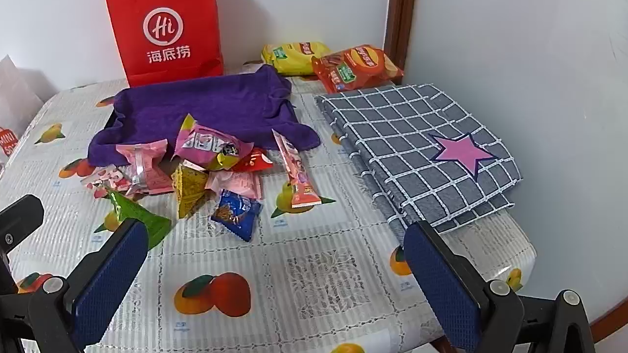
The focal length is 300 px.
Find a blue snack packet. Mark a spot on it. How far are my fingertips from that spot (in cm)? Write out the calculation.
Where the fingertips would meet: pixel (279, 218), depth ≈ 12.9 cm
Blue snack packet: pixel (236, 211), depth ≈ 35.8 cm
Ahead = object depth − fingertip depth = 35.8 − 12.9 = 22.9 cm
Right of the fingertips ≈ -5.0 cm
Down from the fingertips ≈ 5.6 cm
Total distance = √(ahead² + right² + down²) = √(22.9² + (-5.0)² + 5.6²) = 24.1 cm
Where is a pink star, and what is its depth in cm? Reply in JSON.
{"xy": [461, 149], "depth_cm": 42.1}
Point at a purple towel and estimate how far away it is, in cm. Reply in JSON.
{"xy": [247, 105], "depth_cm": 58.4}
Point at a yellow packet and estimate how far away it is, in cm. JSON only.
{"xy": [290, 58], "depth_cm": 67.0}
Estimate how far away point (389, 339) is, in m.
0.239
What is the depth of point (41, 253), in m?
0.303
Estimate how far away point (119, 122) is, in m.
0.498
